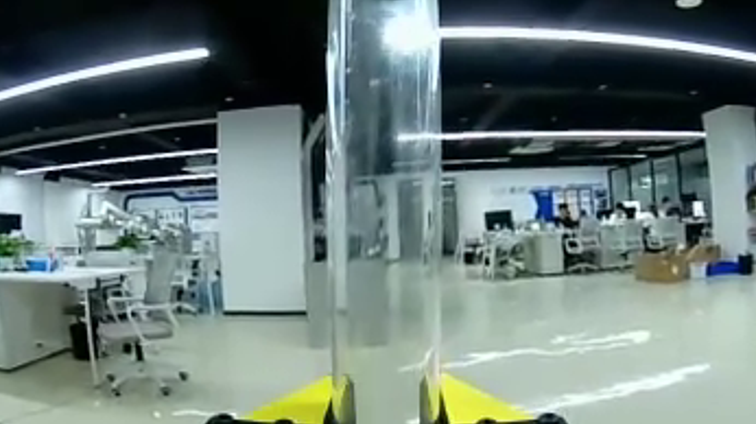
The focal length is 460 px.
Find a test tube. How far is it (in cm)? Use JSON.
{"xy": [381, 29], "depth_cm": 8.7}
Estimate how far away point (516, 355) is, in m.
3.114
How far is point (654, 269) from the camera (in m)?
5.178
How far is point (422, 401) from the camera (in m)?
0.090
